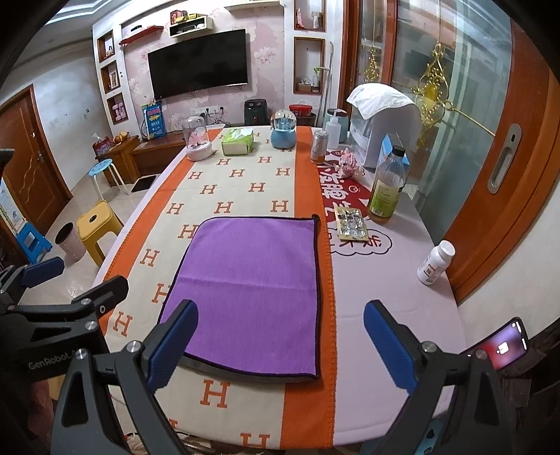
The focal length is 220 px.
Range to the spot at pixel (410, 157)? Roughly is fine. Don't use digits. fifty-nine centimetres
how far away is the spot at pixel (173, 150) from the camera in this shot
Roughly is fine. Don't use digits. one hundred ninety centimetres
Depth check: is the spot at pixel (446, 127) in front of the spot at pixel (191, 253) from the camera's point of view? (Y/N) N
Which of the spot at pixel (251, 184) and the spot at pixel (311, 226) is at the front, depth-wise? the spot at pixel (311, 226)
